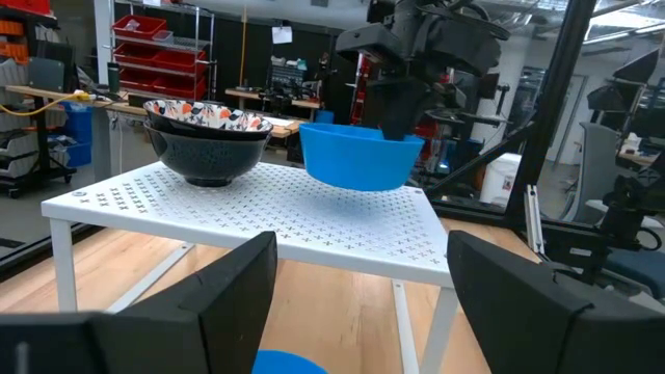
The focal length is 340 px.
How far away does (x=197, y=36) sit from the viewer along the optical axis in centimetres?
342.9

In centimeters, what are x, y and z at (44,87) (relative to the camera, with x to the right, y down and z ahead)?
(-176.2, -62.1, 201.3)

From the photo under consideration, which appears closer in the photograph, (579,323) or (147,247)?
(579,323)

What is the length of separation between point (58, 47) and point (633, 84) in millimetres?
4232

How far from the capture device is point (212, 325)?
0.06 meters

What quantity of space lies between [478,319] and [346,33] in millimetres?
279

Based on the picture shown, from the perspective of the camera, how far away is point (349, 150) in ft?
0.92

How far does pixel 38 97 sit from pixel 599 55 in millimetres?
4961

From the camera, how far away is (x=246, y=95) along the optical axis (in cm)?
323.0

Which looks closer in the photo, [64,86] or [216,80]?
[64,86]

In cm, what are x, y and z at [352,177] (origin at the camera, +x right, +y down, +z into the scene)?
(1.5, -1.1, 28.8)

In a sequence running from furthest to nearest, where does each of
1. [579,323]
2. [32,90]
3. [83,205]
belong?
[32,90] > [83,205] > [579,323]

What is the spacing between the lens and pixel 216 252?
1.542 feet

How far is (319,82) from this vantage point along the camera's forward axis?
3.35 m

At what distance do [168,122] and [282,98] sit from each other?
118.90 inches

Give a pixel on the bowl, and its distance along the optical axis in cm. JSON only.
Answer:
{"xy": [357, 156], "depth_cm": 28.1}

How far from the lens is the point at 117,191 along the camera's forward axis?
0.919 feet

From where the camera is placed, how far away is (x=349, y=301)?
41.1 cm
